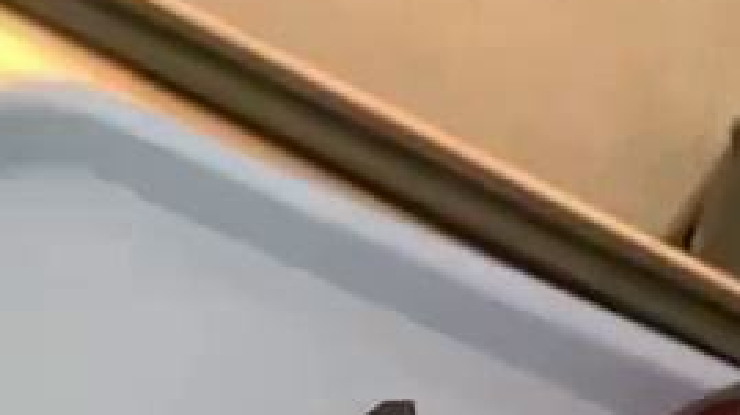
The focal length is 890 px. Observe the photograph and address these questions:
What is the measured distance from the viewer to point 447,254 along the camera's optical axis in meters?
0.246

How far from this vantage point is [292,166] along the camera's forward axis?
27.2cm

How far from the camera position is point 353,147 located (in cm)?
26.6

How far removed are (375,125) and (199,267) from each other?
0.225ft

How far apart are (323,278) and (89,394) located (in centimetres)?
7.4

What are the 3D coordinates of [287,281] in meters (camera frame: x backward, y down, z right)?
(-0.273, 0.023, -0.024)

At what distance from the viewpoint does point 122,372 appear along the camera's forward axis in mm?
266

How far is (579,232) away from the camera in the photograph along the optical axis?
25.2 centimetres

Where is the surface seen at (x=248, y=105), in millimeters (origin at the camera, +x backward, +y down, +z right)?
(-276, -30, -35)

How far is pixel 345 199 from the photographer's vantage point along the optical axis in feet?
0.859

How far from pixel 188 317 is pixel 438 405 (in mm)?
79

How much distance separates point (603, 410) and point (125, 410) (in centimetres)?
13.8

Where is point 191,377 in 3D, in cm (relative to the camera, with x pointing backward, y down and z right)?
(-26.4, 5.0, -5.1)

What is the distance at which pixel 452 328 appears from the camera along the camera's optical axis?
26.0cm

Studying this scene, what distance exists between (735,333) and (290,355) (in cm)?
12.9

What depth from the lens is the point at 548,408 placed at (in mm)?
253

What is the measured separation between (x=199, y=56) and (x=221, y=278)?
0.232ft

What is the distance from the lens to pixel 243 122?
281 mm
